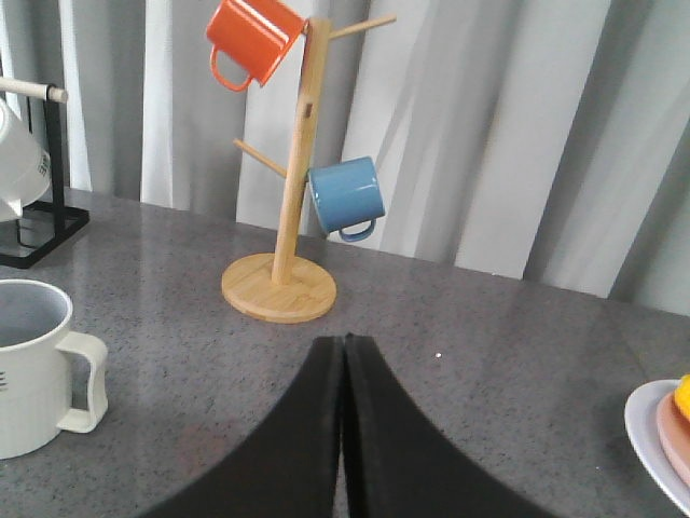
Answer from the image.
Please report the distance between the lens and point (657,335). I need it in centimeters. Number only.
66.8
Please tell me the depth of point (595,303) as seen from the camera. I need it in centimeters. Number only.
71.2
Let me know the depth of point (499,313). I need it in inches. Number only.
25.5
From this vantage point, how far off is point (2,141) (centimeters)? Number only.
48.3
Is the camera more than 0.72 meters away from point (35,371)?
no
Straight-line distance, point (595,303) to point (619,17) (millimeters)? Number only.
353
